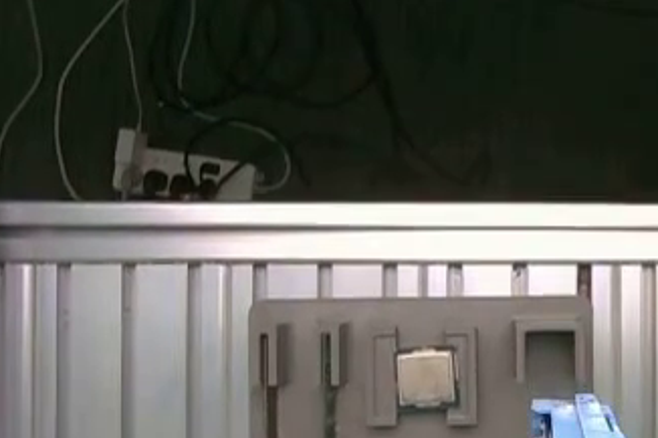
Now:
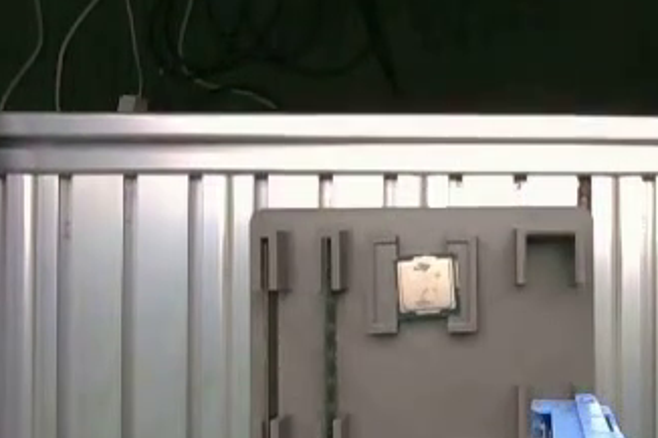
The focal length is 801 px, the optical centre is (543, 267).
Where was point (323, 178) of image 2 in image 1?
[322, 267]
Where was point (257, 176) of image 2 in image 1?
[256, 265]
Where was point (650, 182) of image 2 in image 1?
[650, 270]
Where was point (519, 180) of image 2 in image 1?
[518, 269]
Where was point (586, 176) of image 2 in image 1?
[585, 264]
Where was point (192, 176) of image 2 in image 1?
[191, 265]
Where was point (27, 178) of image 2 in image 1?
[26, 268]
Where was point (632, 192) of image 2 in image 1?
[632, 280]
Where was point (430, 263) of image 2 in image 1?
[430, 356]
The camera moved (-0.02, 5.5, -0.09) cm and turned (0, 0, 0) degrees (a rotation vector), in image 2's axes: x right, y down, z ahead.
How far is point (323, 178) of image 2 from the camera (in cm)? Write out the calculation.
In image 1: (322, 267)
Lens distortion: small
Corrected for the turn = (322, 267) rotated by (0, 0, 0) degrees = (322, 267)
Shift in y = 267 - 178 = 89 px
Pixels from centre = 267 - 267 = 0 px
Depth = (focal length * move down - pixels from centre * move ahead) / shift = (801 * 5.5 - 0 * (-0.09)) / 89 = (4405.5 - 0) / 89 = 4405.5 / 89 = 49.5 cm
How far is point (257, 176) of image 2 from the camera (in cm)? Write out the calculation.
In image 1: (256, 265)
Lens distortion: small
Corrected for the turn = (256, 265) rotated by (0, 0, 0) degrees = (256, 265)
Shift in y = 265 - 176 = 89 px
Pixels from centre = 265 - 267 = -2 px
Depth = (focal length * move down - pixels from centre * move ahead) / shift = (801 * 5.5 - (-2) * (-0.09)) / 89 = (4405.5 - 0.18) / 89 = 4405.32 / 89 = 49.5 cm
